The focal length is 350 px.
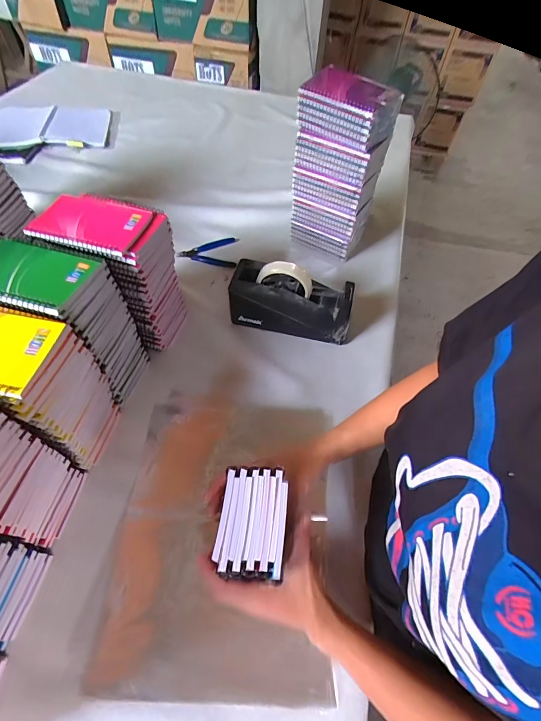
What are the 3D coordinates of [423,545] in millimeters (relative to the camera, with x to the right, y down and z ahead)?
(108, 130, 245)

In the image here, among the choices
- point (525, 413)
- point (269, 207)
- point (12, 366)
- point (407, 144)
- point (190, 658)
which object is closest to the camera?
point (525, 413)

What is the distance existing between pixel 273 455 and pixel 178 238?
1.575 feet

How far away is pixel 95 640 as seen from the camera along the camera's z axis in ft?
1.238

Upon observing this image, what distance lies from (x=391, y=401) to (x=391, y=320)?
23.1 cm

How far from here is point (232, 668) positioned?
1.198 ft

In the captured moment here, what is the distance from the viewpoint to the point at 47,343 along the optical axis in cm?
33.2

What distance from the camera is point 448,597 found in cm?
21.6

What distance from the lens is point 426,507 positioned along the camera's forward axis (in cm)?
25.7

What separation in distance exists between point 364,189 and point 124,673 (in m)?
0.718

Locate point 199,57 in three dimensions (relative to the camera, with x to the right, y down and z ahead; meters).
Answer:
(-0.300, -1.287, 1.484)

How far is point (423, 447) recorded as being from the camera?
10.80 inches

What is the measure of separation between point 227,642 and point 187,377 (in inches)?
13.52

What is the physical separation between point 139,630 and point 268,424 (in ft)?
0.920

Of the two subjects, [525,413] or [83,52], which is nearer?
[525,413]

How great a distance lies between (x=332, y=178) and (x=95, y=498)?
60.3cm

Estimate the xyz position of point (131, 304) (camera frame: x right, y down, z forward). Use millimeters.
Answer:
(-194, -79, 487)

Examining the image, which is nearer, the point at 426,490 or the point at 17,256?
the point at 426,490

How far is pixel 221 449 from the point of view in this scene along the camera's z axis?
490mm

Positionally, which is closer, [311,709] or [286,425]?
[311,709]

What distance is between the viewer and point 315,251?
0.723 m

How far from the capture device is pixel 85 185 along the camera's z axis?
860 mm

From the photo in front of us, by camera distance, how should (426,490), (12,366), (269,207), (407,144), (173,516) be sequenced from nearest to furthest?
(426,490) → (12,366) → (173,516) → (269,207) → (407,144)
